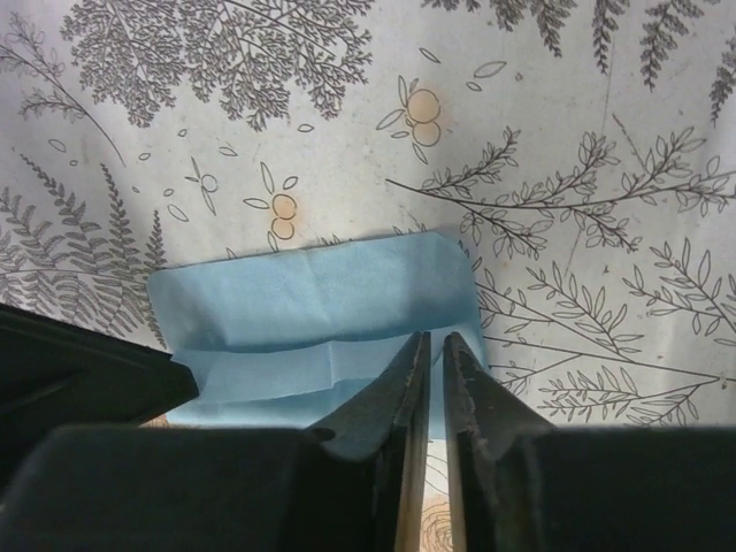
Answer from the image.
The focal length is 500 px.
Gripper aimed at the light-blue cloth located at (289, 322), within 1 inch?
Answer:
No.
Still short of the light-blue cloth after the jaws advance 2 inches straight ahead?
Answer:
No.
